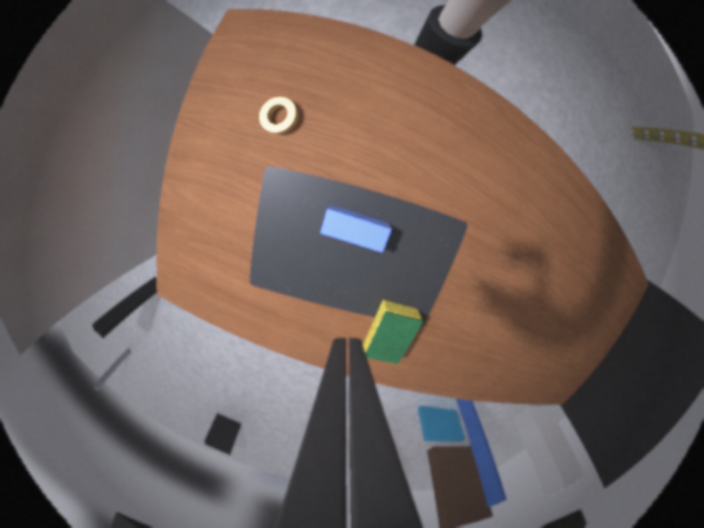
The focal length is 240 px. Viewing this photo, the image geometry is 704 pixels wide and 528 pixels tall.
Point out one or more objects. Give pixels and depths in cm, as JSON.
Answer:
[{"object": "block", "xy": [356, 228], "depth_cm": 31.5}, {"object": "sponge", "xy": [392, 332], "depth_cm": 37.9}]

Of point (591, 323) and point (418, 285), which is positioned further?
point (591, 323)

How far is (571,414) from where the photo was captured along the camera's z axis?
0.531 metres

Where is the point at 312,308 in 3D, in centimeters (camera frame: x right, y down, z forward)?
(-6.9, 7.9, 41.4)

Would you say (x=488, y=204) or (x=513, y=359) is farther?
(x=513, y=359)

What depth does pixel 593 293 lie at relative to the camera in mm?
394

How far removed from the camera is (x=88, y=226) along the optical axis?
0.859 feet

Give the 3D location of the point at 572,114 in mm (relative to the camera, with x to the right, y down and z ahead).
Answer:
(1448, -979, 856)

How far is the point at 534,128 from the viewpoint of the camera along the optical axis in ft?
0.906

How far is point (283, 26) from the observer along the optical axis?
0.230 meters

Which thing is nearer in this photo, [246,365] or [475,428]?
[475,428]

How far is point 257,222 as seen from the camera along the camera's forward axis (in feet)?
1.161

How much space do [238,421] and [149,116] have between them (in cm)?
284.5

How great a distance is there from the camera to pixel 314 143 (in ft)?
1.017

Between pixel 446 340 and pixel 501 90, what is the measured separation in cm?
135.1

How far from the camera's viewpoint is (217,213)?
0.351 metres

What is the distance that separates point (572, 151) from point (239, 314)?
1932mm

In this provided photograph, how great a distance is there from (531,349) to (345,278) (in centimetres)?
50.6
